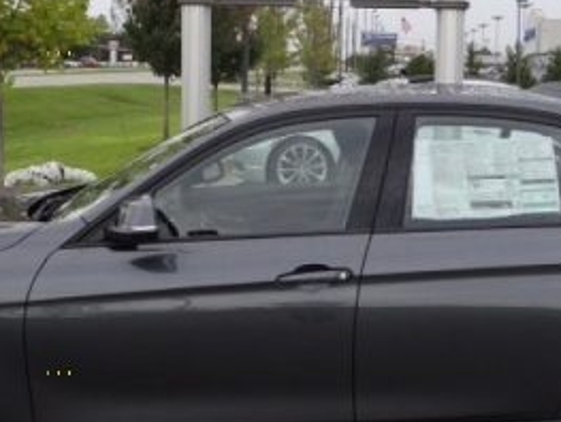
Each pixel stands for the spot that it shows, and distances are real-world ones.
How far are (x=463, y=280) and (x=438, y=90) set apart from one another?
856 mm

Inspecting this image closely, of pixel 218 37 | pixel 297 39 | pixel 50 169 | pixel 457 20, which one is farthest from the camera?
pixel 297 39

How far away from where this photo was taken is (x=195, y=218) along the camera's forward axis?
166 inches

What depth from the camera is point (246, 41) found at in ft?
80.7

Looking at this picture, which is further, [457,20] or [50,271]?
[457,20]

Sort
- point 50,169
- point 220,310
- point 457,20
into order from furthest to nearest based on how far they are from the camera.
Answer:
point 50,169 → point 457,20 → point 220,310

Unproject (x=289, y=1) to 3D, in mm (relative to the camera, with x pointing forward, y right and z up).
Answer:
(8934, 67, 1658)

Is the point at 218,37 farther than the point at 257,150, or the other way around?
the point at 218,37

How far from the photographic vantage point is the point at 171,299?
4049 millimetres

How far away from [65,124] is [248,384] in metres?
32.8

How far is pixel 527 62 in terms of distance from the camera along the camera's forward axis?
70.6 meters

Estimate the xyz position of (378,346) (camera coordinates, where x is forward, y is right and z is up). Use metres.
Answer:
(4.04, 0.34, -0.47)

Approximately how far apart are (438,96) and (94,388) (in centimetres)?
167

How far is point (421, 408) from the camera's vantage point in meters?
4.10

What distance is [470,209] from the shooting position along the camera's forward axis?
4.19 metres

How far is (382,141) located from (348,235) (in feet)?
1.27

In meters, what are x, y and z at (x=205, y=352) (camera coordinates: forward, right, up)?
(4.04, -0.26, -0.49)

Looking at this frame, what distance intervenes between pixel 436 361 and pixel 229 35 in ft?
65.2

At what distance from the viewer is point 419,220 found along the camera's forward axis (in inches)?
164

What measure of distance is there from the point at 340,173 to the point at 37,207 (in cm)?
138

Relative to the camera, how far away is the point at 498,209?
13.8 ft

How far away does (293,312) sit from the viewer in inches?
159

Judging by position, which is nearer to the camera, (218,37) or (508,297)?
(508,297)
